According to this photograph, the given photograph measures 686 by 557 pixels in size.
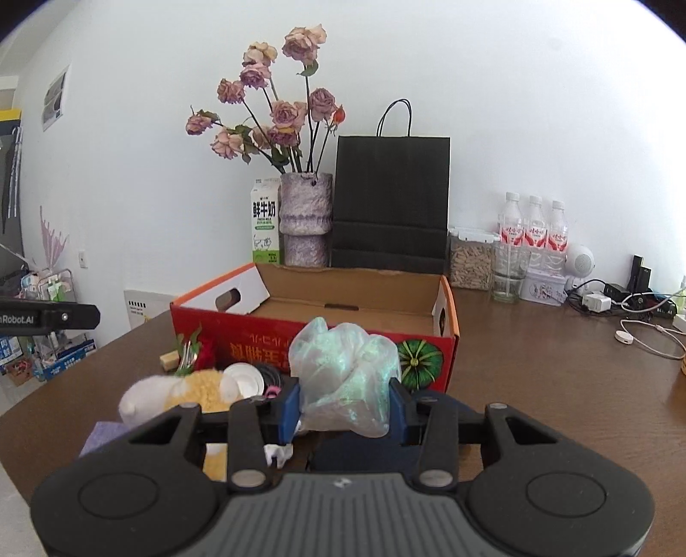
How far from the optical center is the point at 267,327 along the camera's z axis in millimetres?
325

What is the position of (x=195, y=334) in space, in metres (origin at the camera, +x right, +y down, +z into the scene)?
(-0.168, 0.028, 0.333)

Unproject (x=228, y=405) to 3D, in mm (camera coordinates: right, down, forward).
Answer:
(-82, 68, 210)

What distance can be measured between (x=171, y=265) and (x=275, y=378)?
94.3cm

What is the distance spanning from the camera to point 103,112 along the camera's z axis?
897mm

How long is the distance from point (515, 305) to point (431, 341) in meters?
0.393

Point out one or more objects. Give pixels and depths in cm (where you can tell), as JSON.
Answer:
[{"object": "white lid", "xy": [245, 379]}, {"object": "red flower", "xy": [206, 354], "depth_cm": 31.9}, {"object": "crumpled plastic bag", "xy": [345, 381], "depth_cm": 12.9}, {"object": "small tan block", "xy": [168, 361], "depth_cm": 34.4}, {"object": "black cable coil", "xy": [270, 373]}, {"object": "plush toy", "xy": [180, 392], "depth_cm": 21.2}]

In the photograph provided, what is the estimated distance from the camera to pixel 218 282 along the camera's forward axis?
451mm

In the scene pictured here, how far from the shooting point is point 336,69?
66.3 centimetres

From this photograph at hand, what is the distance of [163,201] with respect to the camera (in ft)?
3.131

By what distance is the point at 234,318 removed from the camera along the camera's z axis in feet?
1.083

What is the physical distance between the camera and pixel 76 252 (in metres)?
1.220

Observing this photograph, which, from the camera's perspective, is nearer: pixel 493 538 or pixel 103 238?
pixel 493 538

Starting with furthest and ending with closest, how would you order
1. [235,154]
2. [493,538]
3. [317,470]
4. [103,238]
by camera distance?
[103,238]
[235,154]
[317,470]
[493,538]

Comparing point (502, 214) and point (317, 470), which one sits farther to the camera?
point (502, 214)

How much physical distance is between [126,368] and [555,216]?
0.893 metres

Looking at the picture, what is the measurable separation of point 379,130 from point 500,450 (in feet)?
2.457

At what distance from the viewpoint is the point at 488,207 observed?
2.270 ft
